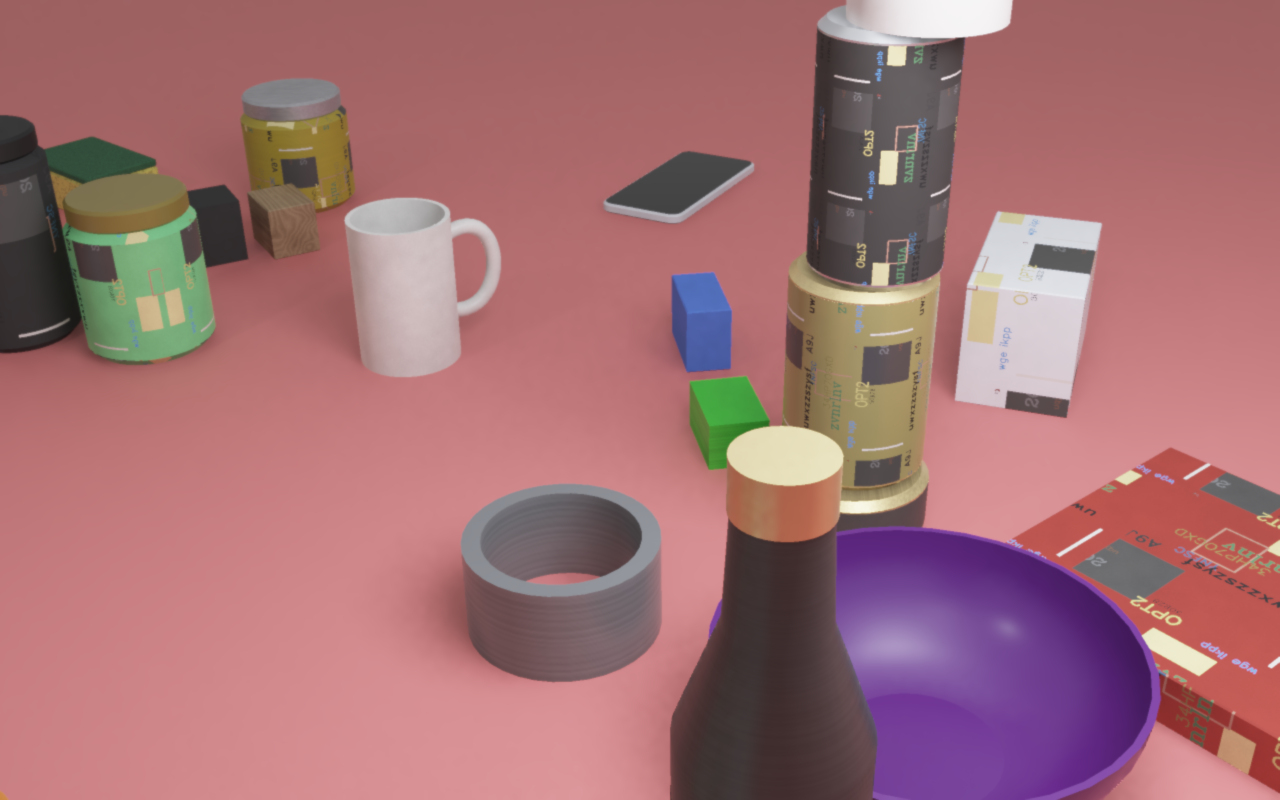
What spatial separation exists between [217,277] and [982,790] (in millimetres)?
710

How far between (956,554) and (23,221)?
2.075 feet

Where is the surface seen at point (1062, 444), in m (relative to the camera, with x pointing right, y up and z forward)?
(0.247, -0.026, 0.819)

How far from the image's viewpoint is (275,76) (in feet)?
5.05

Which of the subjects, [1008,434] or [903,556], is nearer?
[903,556]

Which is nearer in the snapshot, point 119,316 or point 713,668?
point 713,668

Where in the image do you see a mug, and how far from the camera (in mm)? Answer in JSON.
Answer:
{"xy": [411, 283], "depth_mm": 876}

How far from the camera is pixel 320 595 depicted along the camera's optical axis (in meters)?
0.70

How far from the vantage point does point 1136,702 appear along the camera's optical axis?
55.9 cm

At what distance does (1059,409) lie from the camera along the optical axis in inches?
33.26

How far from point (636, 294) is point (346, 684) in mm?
449

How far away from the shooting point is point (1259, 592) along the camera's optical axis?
647mm

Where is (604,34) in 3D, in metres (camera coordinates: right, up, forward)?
(-0.043, 0.440, 1.685)

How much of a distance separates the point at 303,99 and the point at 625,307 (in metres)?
0.34

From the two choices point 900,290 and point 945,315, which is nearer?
point 900,290

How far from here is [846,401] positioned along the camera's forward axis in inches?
26.96

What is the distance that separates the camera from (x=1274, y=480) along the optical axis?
78.2 cm

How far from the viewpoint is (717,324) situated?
0.89 meters

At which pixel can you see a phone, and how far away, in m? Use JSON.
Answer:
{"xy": [678, 187], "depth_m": 1.188}
